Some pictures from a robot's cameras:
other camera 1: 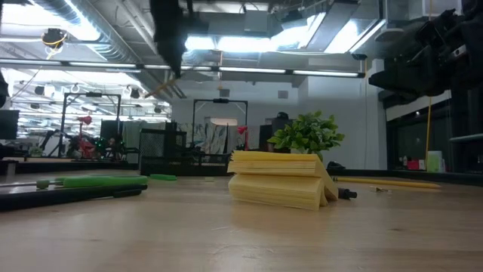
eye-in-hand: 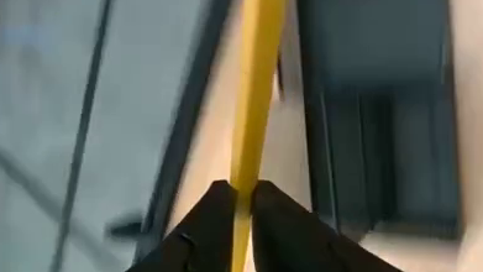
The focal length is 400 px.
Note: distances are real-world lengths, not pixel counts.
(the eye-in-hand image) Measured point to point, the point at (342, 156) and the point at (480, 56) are 4 inches apart.
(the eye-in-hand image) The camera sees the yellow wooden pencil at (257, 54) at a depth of 3 inches.
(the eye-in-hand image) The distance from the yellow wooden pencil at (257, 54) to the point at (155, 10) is 64 inches.
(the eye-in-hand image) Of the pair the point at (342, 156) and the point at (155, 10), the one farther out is the point at (155, 10).
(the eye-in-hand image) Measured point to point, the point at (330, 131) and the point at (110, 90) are 63 inches apart.
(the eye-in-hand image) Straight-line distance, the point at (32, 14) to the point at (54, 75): 16 inches.
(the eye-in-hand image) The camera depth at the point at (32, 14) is 82 inches.
